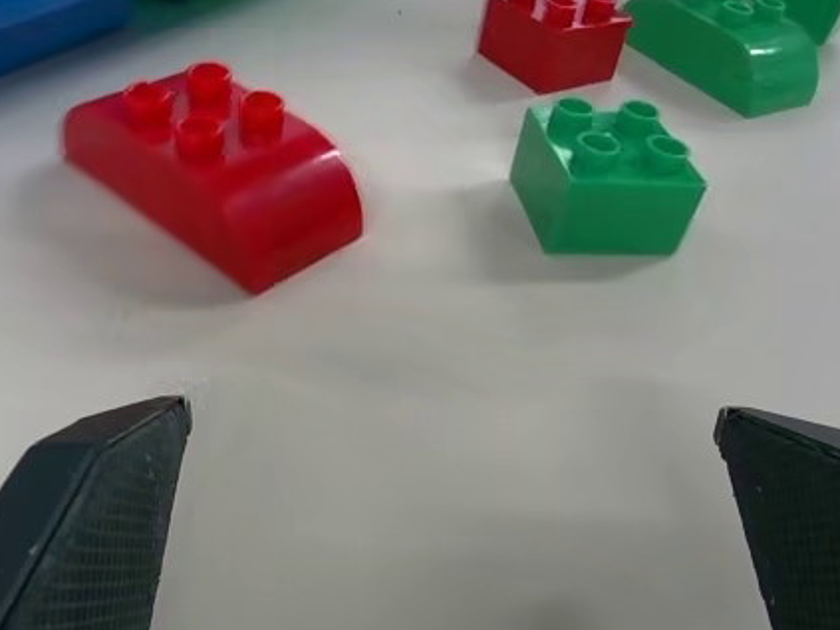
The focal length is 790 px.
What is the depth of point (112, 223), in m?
0.157
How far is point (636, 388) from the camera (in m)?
0.142
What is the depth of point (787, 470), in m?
0.084
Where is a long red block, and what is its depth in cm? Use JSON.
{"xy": [213, 171], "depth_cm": 14.4}
